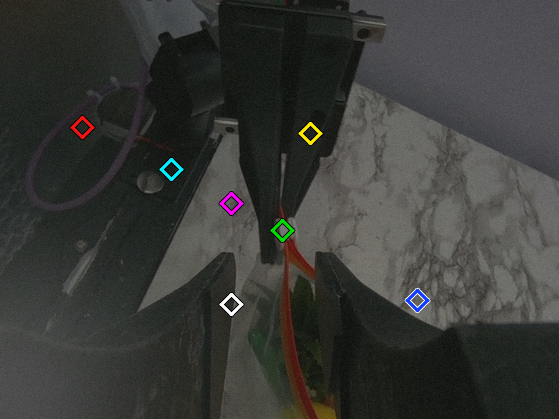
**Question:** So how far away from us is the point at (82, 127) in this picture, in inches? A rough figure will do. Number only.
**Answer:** 18

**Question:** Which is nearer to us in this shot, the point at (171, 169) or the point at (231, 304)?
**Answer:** point at (231, 304)

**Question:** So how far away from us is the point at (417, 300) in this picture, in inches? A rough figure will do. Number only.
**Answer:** 19

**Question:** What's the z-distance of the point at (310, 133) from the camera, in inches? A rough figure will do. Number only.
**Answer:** 7

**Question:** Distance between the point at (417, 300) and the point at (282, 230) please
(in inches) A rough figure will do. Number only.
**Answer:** 14

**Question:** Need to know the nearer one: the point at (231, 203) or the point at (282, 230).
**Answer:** point at (282, 230)

